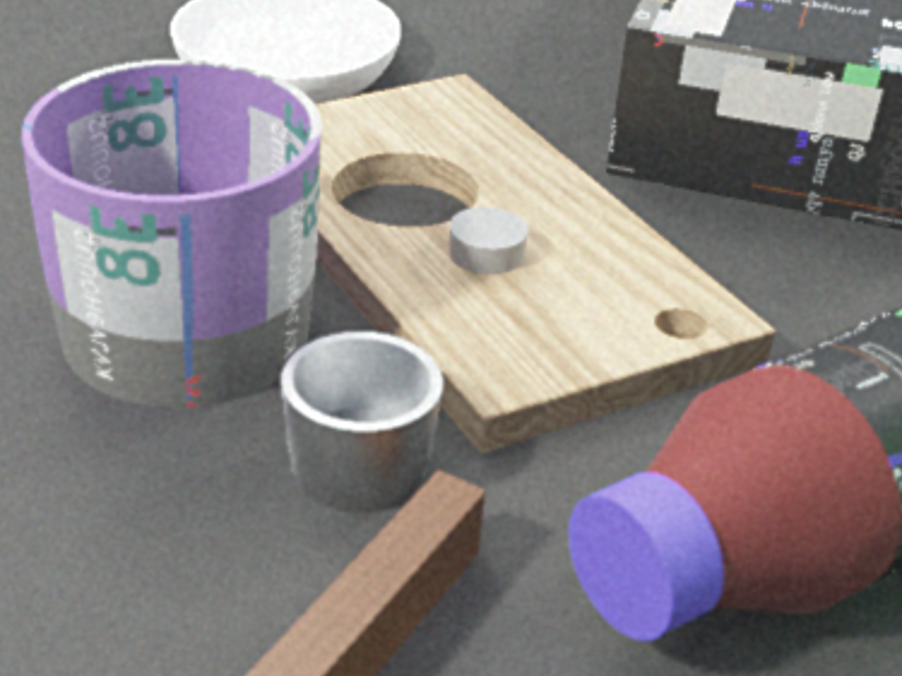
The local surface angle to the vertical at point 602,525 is 0 degrees.
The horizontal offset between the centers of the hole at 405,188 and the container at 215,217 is 8.3 centimetres.
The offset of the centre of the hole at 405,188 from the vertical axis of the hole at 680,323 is 9.5 centimetres.
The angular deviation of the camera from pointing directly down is 54 degrees.
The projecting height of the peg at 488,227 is 0.8 centimetres.
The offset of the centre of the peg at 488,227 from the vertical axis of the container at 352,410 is 8.5 centimetres.
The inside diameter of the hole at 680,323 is 1.4 centimetres.
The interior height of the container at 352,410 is 2.0 centimetres.
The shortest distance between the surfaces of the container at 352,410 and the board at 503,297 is 1.2 centimetres.
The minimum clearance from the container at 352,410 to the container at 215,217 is 1.9 centimetres.
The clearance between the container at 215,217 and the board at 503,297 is 1.3 centimetres.
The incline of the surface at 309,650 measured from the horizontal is 0 degrees.
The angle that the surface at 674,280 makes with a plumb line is 90 degrees.
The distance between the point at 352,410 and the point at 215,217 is 5.8 centimetres.
